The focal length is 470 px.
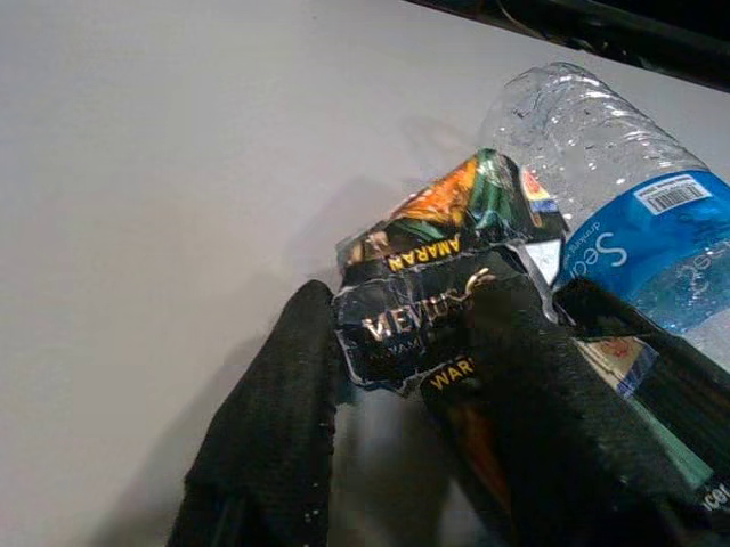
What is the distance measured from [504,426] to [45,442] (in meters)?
0.087

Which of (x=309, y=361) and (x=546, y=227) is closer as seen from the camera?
(x=309, y=361)

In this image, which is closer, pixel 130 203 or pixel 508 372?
pixel 508 372

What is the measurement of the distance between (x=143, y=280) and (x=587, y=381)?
10.4 cm

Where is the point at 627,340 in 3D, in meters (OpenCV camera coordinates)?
(0.054, 0.014, 0.096)

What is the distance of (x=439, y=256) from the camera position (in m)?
0.105

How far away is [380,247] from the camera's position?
0.109m

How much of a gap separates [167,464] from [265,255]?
0.203 feet

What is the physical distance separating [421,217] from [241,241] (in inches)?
2.23

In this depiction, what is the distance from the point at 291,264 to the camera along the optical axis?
13.6 centimetres

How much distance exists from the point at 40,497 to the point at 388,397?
7.2cm

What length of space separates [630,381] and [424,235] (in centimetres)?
5.2

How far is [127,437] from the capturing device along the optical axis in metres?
0.095

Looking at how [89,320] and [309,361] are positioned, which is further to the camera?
[89,320]

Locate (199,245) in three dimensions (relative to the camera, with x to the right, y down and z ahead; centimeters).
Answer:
(-4.7, -0.7, 13.2)

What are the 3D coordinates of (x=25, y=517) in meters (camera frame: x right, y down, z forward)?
(-0.060, 0.043, 0.083)

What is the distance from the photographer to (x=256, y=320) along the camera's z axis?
4.69 inches

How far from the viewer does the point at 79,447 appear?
0.303 ft

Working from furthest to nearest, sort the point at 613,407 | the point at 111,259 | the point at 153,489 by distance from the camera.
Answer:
the point at 111,259 > the point at 153,489 > the point at 613,407

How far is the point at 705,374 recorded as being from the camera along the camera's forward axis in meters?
0.088

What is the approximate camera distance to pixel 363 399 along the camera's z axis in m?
0.114

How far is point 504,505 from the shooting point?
0.090 metres

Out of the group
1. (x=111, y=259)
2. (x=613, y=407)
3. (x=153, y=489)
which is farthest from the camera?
(x=111, y=259)
